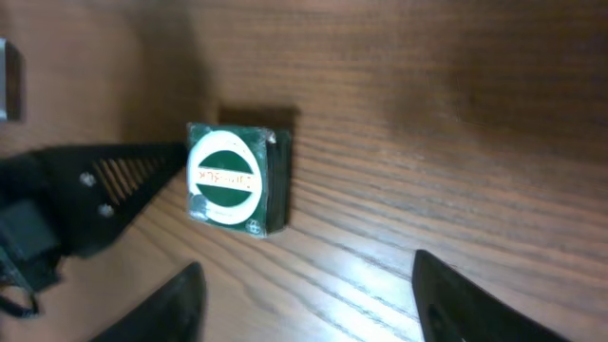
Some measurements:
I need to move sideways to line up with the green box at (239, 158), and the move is 3.5 centimetres left.
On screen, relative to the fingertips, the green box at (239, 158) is higher.
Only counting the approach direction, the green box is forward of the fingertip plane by 8.9 centimetres.
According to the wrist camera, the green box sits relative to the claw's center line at 0.5 centimetres up.
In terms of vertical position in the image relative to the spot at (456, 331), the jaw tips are further up.
